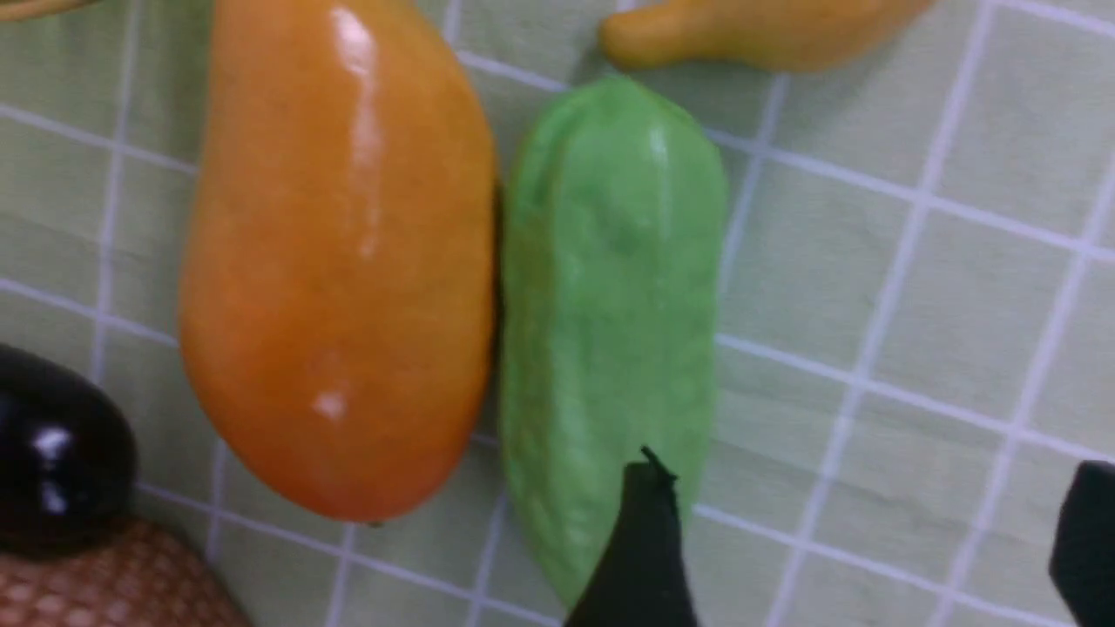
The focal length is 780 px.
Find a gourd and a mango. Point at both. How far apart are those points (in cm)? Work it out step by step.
Gourd: pixel (610, 287), depth ≈ 16.5 cm
Mango: pixel (340, 262), depth ≈ 16.0 cm
Difference across the image ≈ 5.6 cm
Depth difference = 16.5 - 16.0 = 0.5 cm
Straight-line distance = √(difference across the image² + depth difference²) = √(5.6² + 0.5²) = 5.6 cm
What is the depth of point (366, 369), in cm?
16.6
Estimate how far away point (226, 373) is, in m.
0.164
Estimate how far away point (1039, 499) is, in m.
0.205
